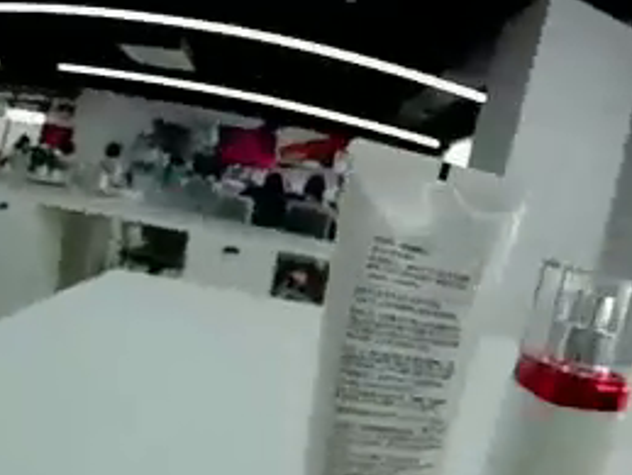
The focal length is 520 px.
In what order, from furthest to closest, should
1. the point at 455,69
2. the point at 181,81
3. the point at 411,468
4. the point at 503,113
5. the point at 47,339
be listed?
the point at 181,81 > the point at 455,69 > the point at 503,113 > the point at 47,339 > the point at 411,468

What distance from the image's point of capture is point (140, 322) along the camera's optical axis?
23.42 inches

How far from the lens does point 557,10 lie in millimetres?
2760

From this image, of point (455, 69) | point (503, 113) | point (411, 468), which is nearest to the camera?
point (411, 468)

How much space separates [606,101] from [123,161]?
390.5cm

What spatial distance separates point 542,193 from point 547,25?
3.528 feet

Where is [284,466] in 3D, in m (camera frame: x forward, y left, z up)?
(0.316, 0.026, -0.147)

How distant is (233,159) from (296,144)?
676 millimetres

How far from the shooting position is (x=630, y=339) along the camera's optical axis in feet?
0.51

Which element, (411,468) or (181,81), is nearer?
(411,468)

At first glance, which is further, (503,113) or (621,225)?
(621,225)

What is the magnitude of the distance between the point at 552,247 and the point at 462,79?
82.00 inches

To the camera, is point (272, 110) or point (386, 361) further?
point (272, 110)

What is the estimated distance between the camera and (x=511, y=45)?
3.17 meters

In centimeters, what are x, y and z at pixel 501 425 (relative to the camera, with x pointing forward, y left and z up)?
(17.3, -6.7, -6.9)

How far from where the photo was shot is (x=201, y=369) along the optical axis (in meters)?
0.48

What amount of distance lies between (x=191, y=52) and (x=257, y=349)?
4.92 meters

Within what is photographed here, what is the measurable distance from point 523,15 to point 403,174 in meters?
3.54

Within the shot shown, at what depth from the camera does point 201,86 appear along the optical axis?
5.05m

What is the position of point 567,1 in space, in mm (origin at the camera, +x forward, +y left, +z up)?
(2752, -1443, 1562)

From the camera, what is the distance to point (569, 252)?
9.530 ft

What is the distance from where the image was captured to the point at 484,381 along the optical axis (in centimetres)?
61.0

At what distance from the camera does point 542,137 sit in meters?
2.84
